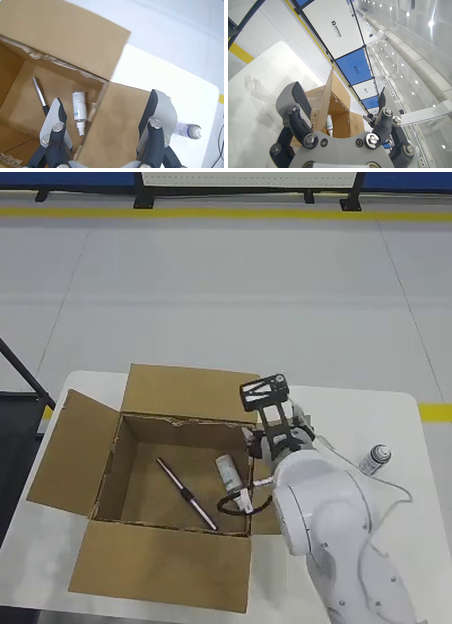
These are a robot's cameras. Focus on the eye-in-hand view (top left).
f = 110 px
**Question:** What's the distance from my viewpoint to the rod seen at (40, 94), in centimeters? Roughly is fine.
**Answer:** 36 centimeters

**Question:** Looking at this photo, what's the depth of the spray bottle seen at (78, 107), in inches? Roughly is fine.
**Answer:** 13 inches

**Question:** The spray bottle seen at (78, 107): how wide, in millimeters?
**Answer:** 38 millimeters

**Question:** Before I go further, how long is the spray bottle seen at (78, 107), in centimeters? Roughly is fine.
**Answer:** 13 centimeters

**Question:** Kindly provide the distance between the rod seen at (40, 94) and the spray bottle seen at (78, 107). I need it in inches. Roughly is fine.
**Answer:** 5 inches

